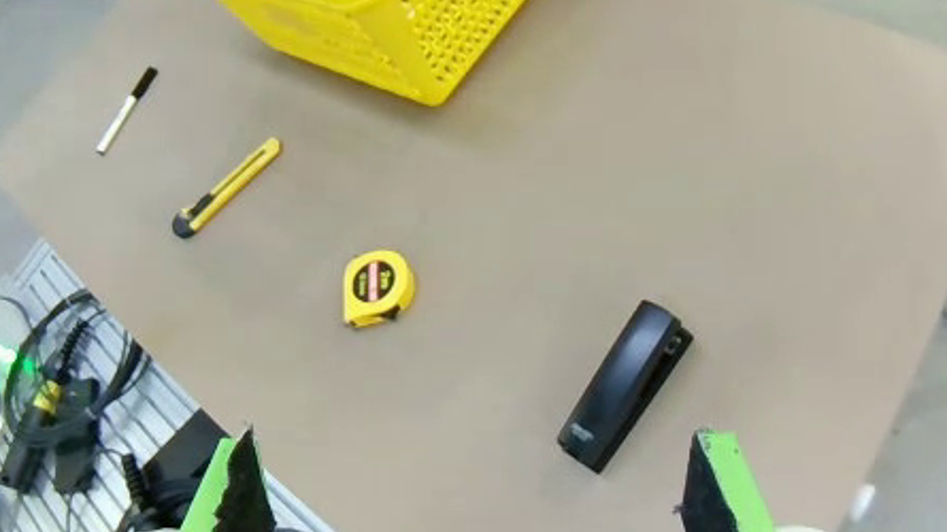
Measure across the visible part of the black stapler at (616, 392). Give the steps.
True size ≈ 11.5 cm
Edges: (572, 458), (671, 314)
Size in pixels = sqrt((671 - 572)^2 + (458 - 314)^2) = 175 px
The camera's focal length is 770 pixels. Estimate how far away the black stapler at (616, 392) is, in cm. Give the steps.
Distance from the camera = focal length * true size / size in pixels = 770 * 11.5 / 175 = 50.6 cm
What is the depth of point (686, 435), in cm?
49.7
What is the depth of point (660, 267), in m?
0.570
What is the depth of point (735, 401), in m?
0.497
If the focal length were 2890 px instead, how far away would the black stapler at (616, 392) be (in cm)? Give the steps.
Distance from the camera = focal length * true size / size in pixels = 2890 * 11.5 / 175 = 189.9 cm
